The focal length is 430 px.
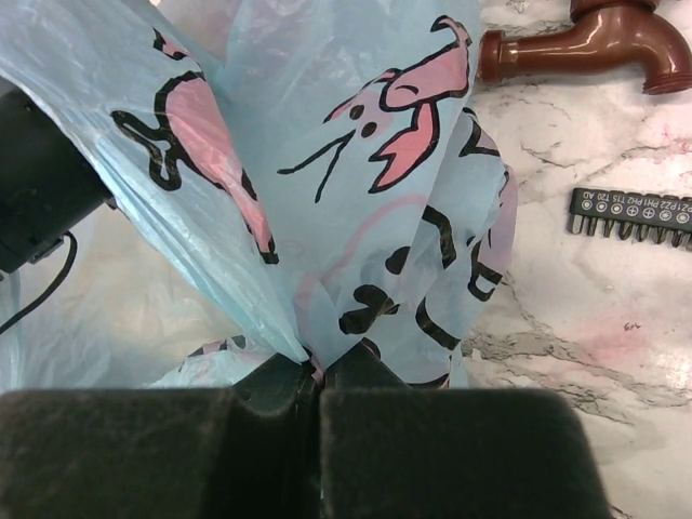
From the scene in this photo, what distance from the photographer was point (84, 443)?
0.103 ft

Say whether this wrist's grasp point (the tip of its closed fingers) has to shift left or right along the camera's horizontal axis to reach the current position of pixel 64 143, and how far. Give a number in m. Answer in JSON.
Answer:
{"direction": "left", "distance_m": 0.111}

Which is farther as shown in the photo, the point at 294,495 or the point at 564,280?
the point at 564,280

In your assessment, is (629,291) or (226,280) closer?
(226,280)

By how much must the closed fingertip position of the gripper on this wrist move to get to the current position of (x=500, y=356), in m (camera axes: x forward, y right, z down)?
(0.103, 0.096, 0.037)

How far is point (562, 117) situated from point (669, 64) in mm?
49

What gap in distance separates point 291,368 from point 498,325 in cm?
18.9

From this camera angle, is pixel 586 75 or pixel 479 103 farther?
pixel 479 103

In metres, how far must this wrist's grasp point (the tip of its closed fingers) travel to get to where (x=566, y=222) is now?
0.15

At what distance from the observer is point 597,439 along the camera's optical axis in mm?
231

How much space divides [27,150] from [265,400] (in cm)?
16.0

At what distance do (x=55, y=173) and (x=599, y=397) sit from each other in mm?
286

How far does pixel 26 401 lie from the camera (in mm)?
34

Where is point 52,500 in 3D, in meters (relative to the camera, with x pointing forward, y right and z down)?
(0.029, -0.020, 0.016)

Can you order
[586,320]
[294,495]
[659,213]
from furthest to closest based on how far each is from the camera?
[586,320] → [659,213] → [294,495]

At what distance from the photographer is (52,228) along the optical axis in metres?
0.18

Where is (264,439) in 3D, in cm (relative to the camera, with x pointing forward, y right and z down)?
(4.6, -0.9, 1.9)

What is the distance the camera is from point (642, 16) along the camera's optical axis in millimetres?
191

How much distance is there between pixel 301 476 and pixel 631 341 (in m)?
0.22

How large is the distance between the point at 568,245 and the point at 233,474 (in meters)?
0.23

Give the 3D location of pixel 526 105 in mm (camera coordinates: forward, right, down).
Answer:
(236, 99, -88)

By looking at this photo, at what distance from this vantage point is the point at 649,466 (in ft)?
0.72

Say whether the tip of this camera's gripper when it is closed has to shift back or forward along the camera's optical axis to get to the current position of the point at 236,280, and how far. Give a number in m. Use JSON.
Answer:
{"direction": "back", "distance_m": 0.054}

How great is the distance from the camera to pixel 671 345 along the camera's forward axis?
213 millimetres

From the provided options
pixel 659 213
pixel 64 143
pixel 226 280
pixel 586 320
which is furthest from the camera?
pixel 586 320

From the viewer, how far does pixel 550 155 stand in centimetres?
23.2

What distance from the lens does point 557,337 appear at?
23.7 centimetres
